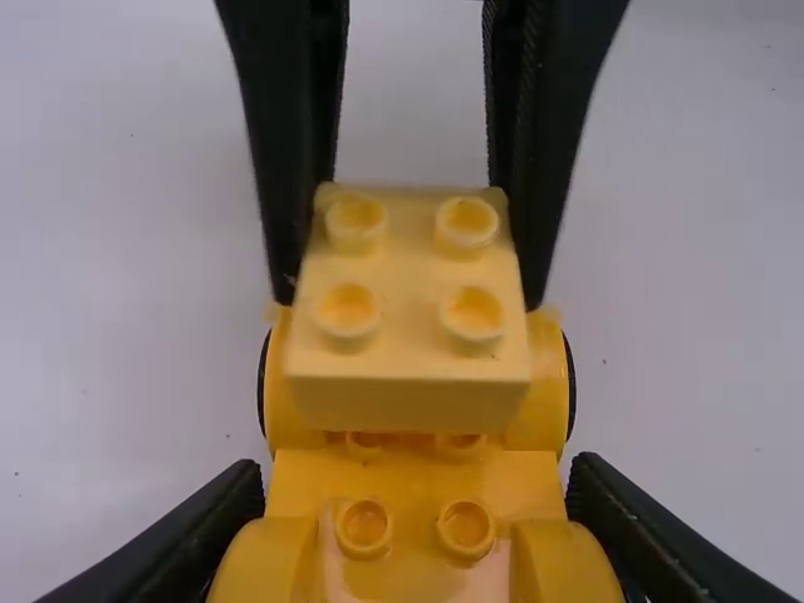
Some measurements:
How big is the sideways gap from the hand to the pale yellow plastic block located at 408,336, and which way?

0.001 m left, approximately.

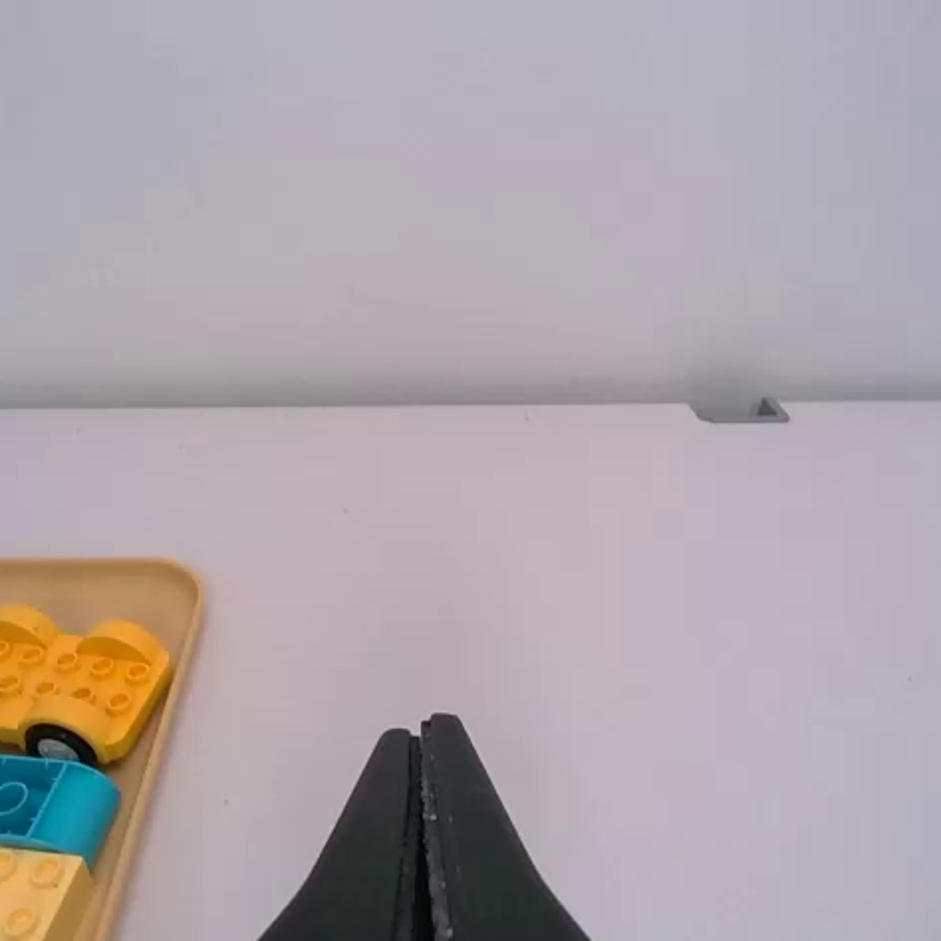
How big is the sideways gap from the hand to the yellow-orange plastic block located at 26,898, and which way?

0.123 m left, approximately.

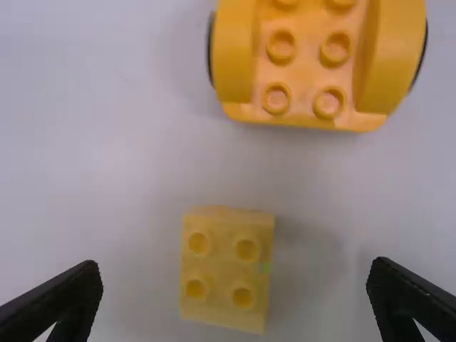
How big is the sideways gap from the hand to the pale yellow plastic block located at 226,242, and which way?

0.003 m left, approximately.

